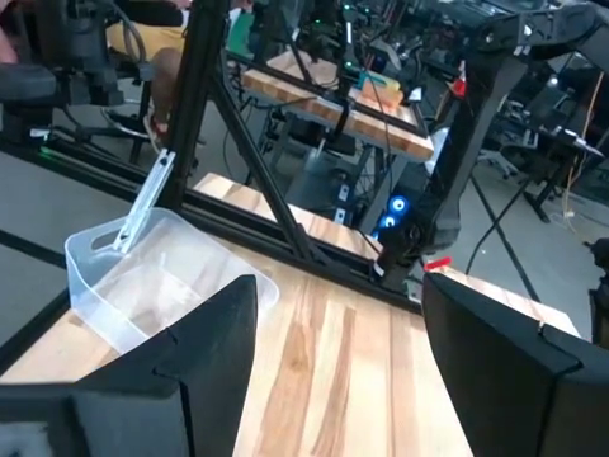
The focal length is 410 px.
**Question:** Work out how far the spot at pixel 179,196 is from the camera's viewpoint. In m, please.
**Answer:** About 0.615 meters

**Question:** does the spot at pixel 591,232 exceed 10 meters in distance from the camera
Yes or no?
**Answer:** No

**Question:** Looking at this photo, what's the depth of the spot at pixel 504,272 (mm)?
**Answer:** About 2882 millimeters

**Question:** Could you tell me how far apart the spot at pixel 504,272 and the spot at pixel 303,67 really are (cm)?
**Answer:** About 205.6 centimeters

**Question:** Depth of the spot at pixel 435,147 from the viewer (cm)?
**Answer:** About 161.8 centimeters

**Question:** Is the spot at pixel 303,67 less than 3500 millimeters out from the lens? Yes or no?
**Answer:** Yes

